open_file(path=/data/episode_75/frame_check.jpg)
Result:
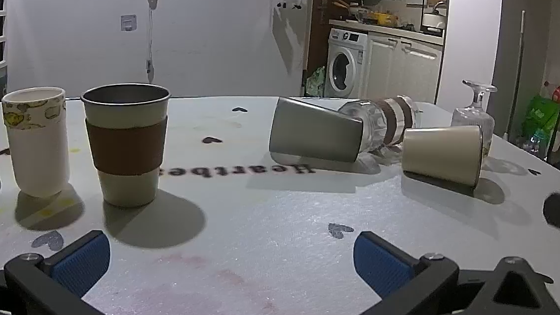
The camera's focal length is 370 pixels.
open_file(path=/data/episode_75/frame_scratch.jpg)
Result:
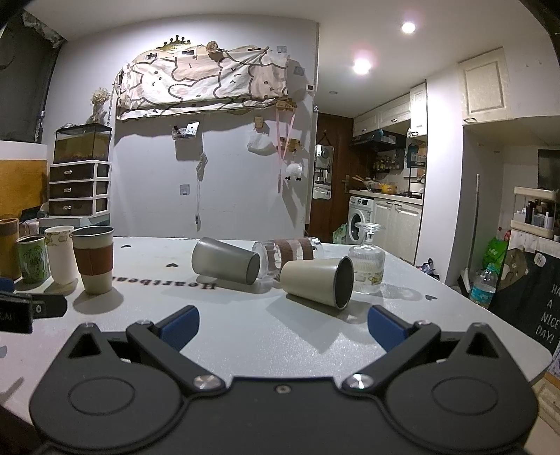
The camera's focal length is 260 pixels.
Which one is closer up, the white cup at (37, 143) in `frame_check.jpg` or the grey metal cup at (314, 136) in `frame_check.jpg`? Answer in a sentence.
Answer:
For the white cup at (37, 143) in `frame_check.jpg` versus the grey metal cup at (314, 136) in `frame_check.jpg`, closer to the camera is the white cup.
